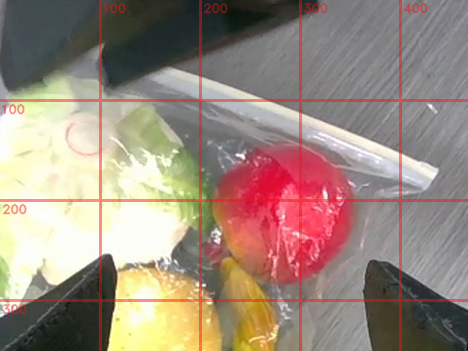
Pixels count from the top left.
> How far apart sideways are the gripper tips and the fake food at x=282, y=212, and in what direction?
1.6 cm to the right
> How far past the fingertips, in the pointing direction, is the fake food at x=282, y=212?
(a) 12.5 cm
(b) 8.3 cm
(b)
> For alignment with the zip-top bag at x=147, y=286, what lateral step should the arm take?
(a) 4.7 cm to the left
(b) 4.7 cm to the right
(a)
